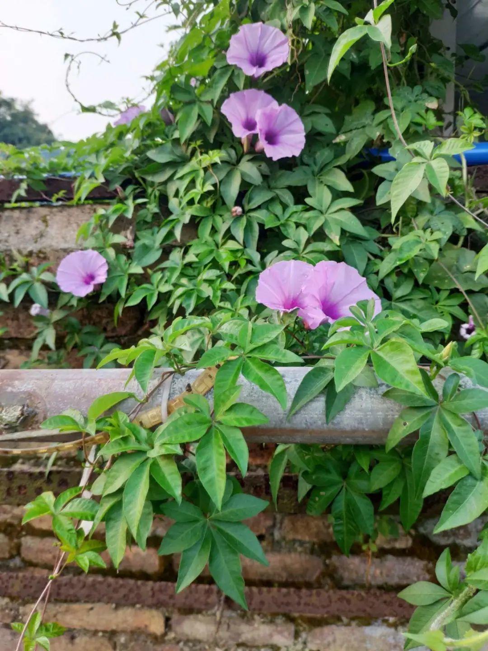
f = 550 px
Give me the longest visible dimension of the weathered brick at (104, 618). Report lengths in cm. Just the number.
17.3
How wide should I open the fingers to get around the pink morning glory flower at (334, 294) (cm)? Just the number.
7.7
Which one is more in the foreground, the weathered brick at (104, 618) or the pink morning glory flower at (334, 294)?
pink morning glory flower
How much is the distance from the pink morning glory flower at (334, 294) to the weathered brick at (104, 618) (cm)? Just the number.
47.2
